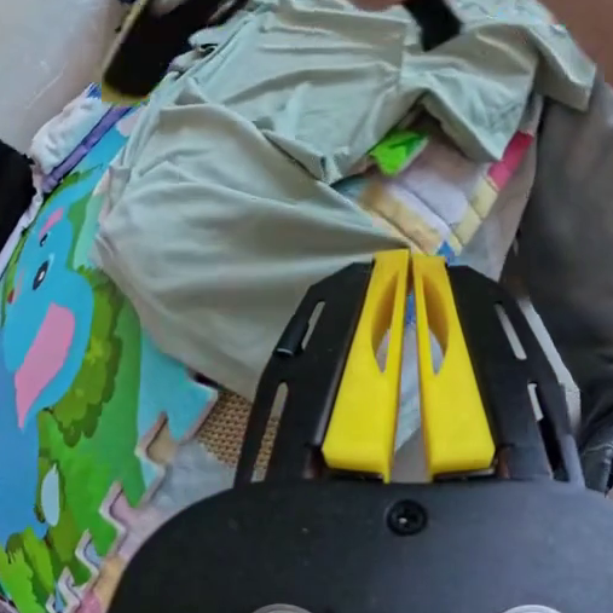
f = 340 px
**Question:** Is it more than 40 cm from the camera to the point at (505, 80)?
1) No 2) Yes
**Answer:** 1

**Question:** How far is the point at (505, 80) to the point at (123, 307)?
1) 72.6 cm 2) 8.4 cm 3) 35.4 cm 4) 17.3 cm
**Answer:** 3

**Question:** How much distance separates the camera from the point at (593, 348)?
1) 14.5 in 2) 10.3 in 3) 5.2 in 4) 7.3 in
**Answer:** 2

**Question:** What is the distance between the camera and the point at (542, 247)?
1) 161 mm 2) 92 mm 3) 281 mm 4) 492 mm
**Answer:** 3

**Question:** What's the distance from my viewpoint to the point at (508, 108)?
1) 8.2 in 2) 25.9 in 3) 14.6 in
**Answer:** 1

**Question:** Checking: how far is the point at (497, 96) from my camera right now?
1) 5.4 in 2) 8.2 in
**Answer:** 2

